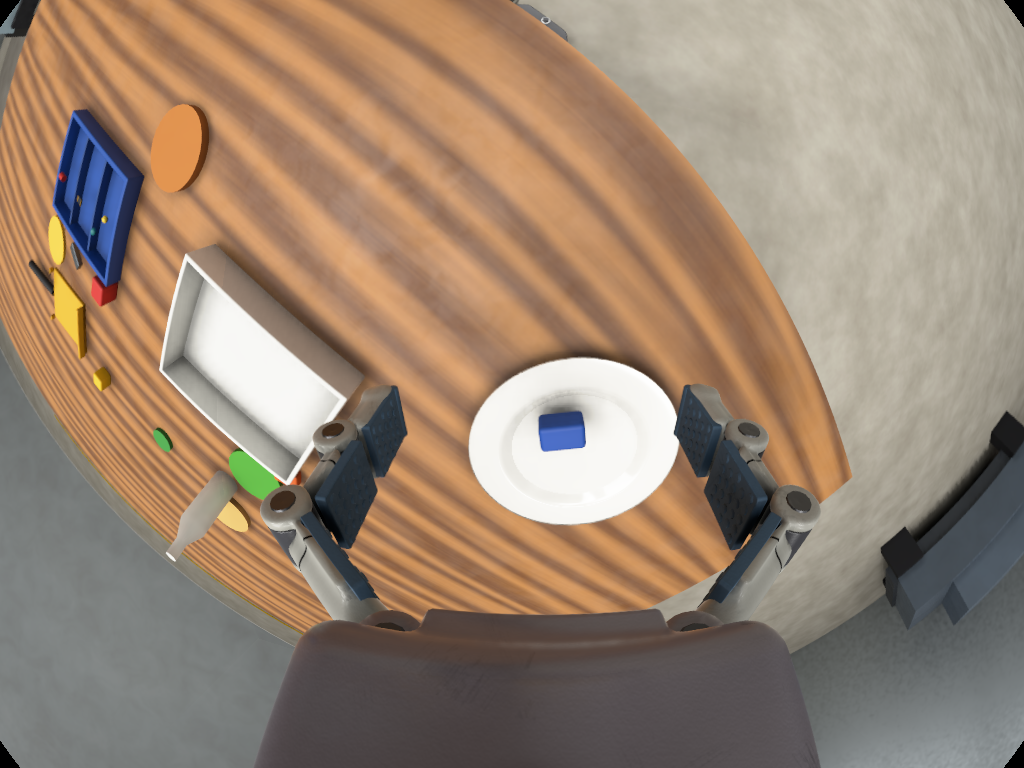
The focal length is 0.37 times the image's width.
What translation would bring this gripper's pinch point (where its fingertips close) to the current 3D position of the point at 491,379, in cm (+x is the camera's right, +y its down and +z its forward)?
(-2.9, -1.4, 20.0)

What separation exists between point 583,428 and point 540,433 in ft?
0.120

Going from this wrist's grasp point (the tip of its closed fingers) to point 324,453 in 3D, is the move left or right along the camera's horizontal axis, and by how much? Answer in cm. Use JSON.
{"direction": "left", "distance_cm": 6.8}

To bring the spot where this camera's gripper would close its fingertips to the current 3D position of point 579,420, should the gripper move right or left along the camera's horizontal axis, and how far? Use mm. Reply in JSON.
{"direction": "right", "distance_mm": 46}

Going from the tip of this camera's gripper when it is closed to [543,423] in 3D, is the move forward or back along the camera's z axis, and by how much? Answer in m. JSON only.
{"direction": "forward", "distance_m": 0.180}

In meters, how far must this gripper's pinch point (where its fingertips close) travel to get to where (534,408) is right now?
0.206

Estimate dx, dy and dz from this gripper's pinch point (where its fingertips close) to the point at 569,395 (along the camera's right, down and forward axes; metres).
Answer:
(0.041, 0.001, 0.197)

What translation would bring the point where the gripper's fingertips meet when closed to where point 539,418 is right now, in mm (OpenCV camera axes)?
(13, 21, 190)

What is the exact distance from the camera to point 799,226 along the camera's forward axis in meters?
0.958

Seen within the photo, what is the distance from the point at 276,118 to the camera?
0.738ft

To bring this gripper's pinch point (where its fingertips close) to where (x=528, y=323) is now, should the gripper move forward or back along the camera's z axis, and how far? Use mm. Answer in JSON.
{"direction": "forward", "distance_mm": 172}

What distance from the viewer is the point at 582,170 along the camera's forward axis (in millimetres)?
248

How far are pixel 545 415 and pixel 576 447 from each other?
1.55 inches

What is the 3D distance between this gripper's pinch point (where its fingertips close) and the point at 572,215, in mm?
191

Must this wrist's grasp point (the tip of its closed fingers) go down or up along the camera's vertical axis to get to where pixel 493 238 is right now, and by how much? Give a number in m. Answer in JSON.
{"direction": "up", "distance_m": 0.123}

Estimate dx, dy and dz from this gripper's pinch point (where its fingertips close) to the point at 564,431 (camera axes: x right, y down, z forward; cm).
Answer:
(3.3, 3.0, 17.2)

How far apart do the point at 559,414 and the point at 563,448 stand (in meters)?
0.030

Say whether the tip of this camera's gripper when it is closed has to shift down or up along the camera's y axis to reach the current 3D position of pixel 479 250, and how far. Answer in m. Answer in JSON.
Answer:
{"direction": "up", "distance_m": 0.115}

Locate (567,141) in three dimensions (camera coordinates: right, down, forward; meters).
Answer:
(0.041, -0.180, 0.238)

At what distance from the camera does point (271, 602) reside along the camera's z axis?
2.198 ft
